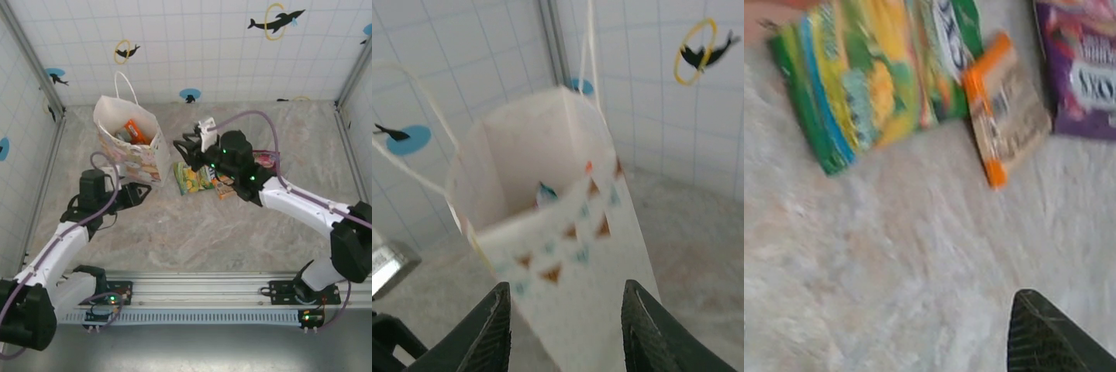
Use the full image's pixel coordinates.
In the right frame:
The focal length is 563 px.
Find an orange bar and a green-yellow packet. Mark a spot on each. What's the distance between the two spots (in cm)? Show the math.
Orange bar: at (1006, 108), depth ≈ 35.5 cm
Green-yellow packet: at (879, 55), depth ≈ 26.8 cm
Offset in the image plane ≈ 8.5 cm
Depth offset = 35.5 - 26.8 = 8.7 cm
Total distance = √(offset in the image plane² + depth offset²) = √(8.5² + 8.7²) = 12.2 cm
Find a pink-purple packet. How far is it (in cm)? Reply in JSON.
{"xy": [1080, 36], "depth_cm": 44.5}
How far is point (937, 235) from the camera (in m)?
0.310
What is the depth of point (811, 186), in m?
0.262
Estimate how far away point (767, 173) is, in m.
0.248
